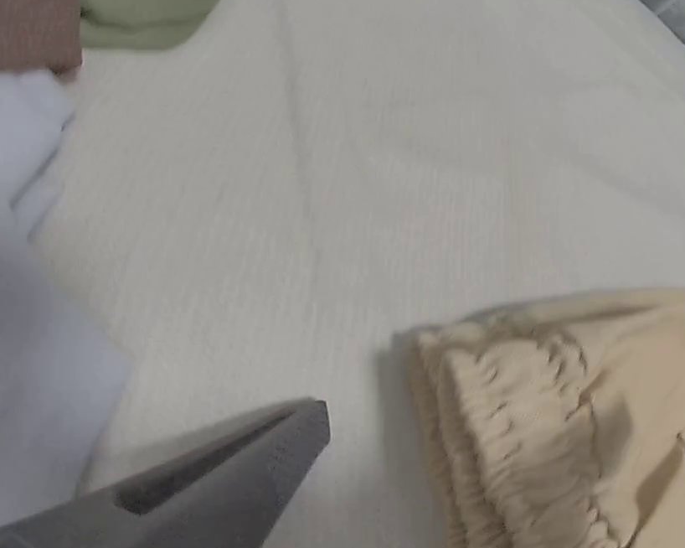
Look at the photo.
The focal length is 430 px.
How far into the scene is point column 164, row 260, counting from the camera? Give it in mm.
approximately 109 millimetres
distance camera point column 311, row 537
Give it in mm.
approximately 96 millimetres
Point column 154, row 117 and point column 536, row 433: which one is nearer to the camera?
point column 536, row 433
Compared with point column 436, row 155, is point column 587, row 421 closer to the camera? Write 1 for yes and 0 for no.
1
